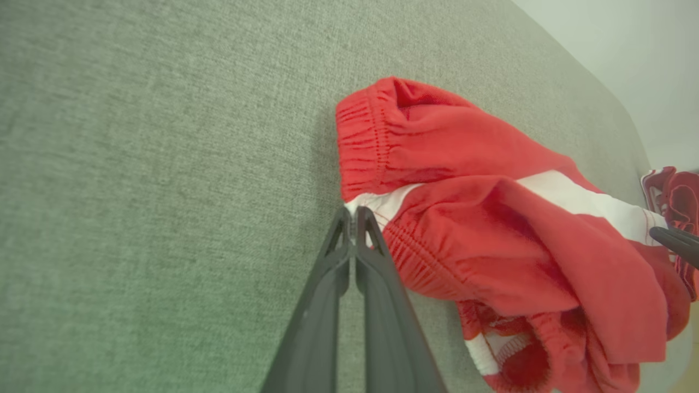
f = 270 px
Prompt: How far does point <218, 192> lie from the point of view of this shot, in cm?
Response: 10.1 cm, roughly.

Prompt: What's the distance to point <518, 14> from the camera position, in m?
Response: Close to 0.297 m.

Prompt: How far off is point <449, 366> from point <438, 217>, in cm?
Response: Straight line: 8.9 cm.

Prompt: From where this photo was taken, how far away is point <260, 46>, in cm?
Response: It's 11.8 cm away.

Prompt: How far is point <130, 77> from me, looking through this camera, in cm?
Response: 9.3 cm from the camera.

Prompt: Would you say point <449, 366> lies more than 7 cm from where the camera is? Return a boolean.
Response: true

